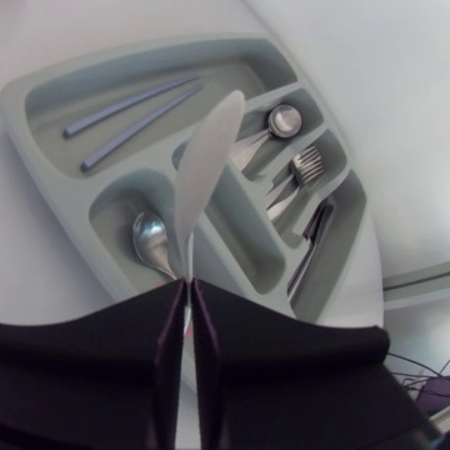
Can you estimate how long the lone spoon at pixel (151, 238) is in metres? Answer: around 0.038 m
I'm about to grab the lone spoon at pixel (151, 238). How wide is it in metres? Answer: around 0.021 m
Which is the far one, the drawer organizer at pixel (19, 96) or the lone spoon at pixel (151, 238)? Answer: the lone spoon
